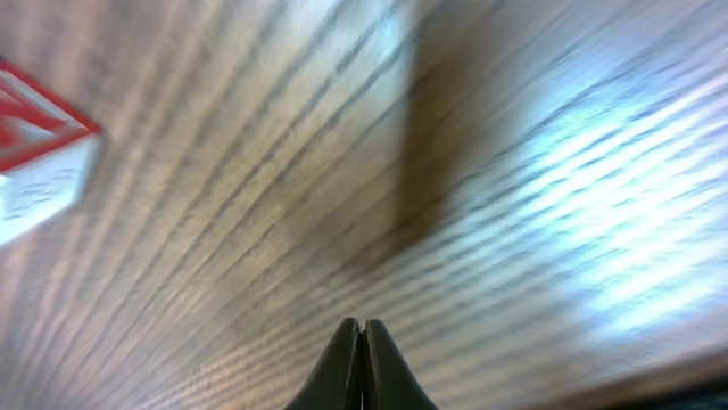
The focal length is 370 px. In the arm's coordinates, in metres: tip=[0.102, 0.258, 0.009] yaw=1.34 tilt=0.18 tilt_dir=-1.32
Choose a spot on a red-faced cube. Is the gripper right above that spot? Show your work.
Red-faced cube: at (49, 136)
Going straight down, the gripper lands at: (370, 289)
Offset right in the picture ≈ -0.076 m
Offset up in the picture ≈ 0.048 m
Picture right, in the arm's axes = (cos(yaw), sin(yaw)) = (cos(1.34), sin(1.34)) = (0.229, 0.973)
Picture up, in the arm's axes = (-sin(yaw), cos(yaw)) = (-0.973, 0.229)
Move = offset right × picture right + offset up × picture up = -0.076 × (0.229, 0.973) + 0.048 × (-0.973, 0.229) = (-0.064, -0.063) m
Target = tip + move = (0.102, 0.258) + (-0.064, -0.063) = (0.038, 0.195) m
Distance to move = √((-0.064)² + (-0.063)²) = 0.090 m
Lined up (within 0.02 m)? 0.090 ≥ 0.02, so no
